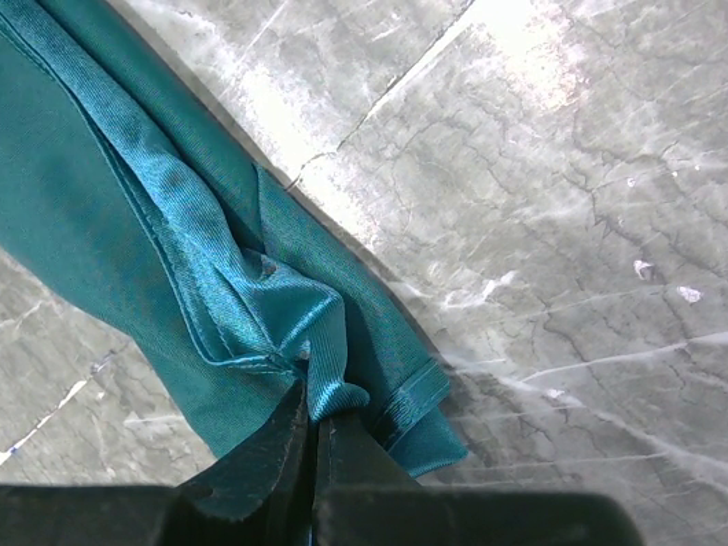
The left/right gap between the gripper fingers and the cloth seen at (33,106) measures 8.9 cm left.
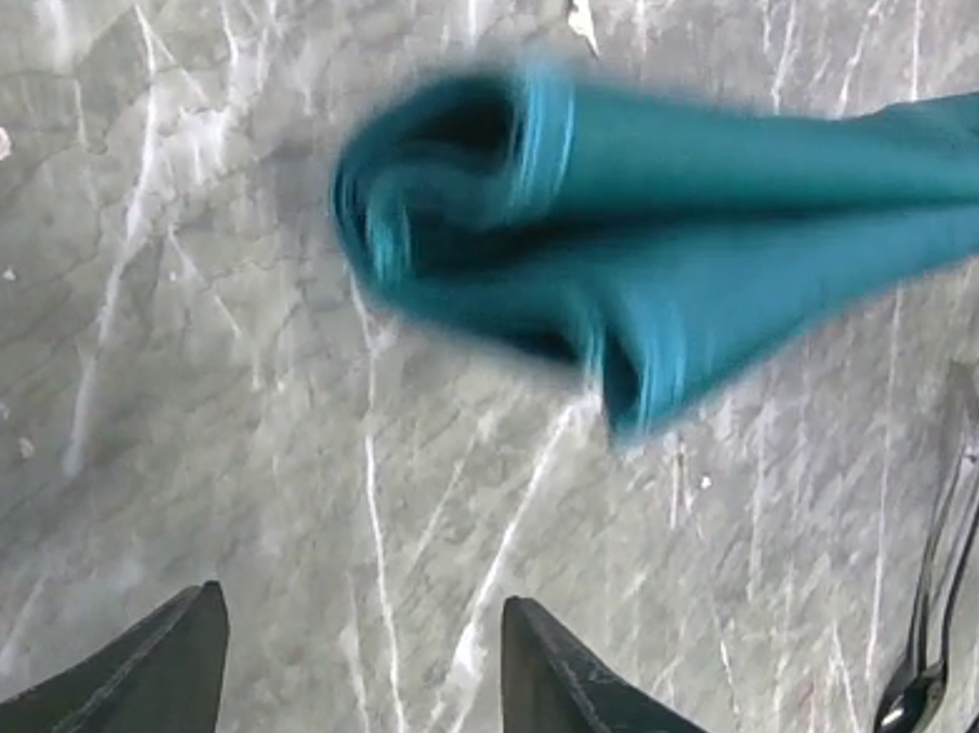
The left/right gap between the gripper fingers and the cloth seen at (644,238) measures 4.8 cm right.
